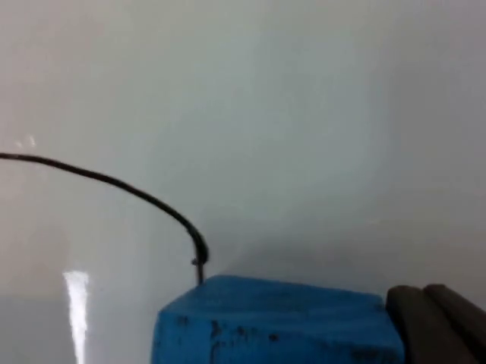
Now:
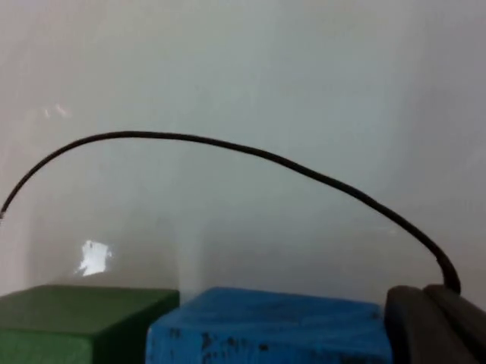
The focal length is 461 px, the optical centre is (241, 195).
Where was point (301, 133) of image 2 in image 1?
[73, 138]
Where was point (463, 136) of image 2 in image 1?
[200, 123]
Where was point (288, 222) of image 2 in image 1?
[73, 219]
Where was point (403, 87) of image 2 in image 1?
[149, 87]
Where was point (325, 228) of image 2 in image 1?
[102, 219]
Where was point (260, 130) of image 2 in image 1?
[40, 140]
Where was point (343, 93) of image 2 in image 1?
[103, 98]
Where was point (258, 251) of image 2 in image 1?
[51, 248]
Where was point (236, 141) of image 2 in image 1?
[21, 153]
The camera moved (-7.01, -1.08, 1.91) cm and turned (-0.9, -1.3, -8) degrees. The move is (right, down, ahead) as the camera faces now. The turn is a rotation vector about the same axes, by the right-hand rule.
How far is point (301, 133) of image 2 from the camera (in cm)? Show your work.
In image 1: (73, 138)
Lens distortion: small
Without the rotation = (73, 138) rotated by (0.9, 1.3, 8) degrees = (94, 109)
Parallax in x = 94 − 301 = -207 px
Pixels from centre = 94 − 241 = -147 px
Depth = (focal length × move right − pixels from centre × move ahead) / parallax = (461 × (-7.01) − (-147) × 1.91) / (-207) = (-3231.61 − (-280.77)) / (-207) = -2950.84 / (-207) = 14.3 cm
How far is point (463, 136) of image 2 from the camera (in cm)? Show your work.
In image 1: (200, 123)
Lens distortion: small
Without the rotation = (200, 123) rotated by (0.9, 1.3, 8) degrees = (221, 111)
Parallax in x = 221 − 463 = -242 px
Pixels from centre = 221 − 241 = -20 px
Depth = (focal length × move right − pixels from centre × move ahead) / parallax = (461 × (-7.01) − (-20) × 1.91) / (-242) = (-3231.61 − (-38.2)) / (-242) = -3193.41 / (-242) = 13.2 cm
